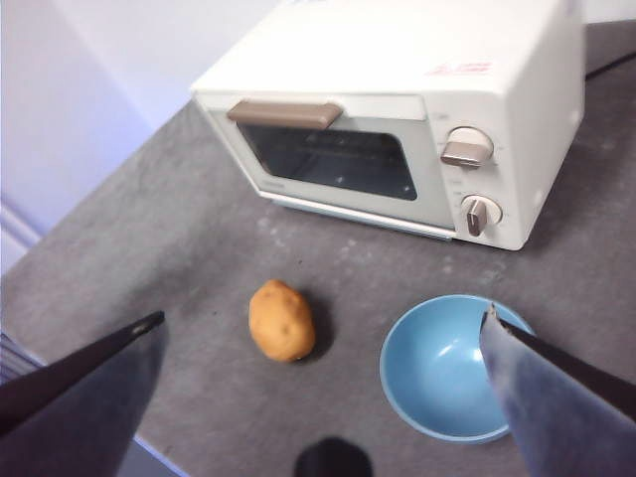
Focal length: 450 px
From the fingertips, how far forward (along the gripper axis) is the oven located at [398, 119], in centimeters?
26.9 centimeters
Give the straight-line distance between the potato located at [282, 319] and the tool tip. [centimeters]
30.8 centimeters
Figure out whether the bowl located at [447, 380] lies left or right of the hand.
Right
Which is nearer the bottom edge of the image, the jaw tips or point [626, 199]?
The jaw tips
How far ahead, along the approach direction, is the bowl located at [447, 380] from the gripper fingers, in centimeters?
20.2 centimeters
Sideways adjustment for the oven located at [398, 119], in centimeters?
Right: 6.1 centimeters
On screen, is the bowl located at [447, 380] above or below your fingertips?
Below
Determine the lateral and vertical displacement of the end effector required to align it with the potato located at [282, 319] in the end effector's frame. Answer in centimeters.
Left: 4.1 centimeters and down: 15.9 centimeters
